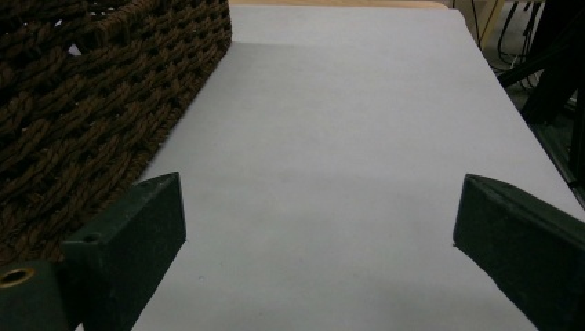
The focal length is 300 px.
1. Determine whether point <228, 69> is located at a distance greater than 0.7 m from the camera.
no
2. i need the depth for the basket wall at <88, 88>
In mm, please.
166 mm
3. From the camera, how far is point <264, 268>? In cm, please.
16.0 cm
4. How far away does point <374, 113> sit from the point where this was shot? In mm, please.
256 mm
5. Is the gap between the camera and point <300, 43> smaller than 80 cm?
yes
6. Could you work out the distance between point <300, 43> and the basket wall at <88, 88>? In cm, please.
25.3 cm
